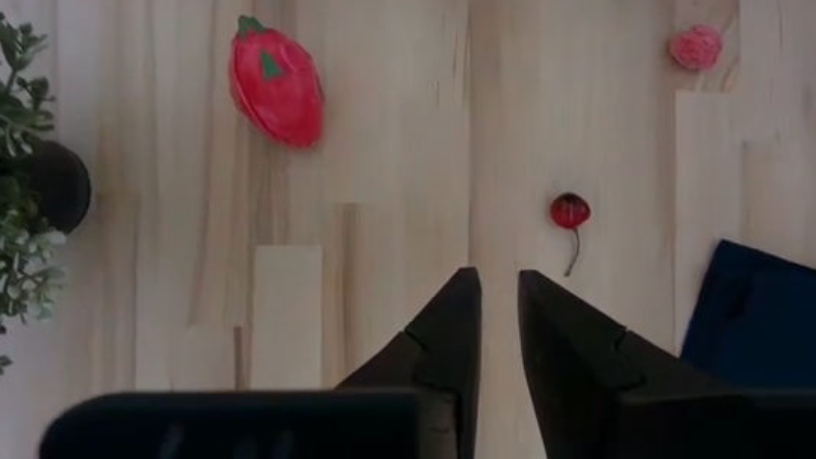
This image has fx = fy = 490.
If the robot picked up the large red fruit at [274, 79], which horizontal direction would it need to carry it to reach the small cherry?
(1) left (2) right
2
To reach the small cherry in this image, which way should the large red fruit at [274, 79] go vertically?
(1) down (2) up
1
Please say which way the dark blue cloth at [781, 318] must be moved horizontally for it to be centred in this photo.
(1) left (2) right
1
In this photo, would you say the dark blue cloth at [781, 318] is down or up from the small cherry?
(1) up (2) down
2
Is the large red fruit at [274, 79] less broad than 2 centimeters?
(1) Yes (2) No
2
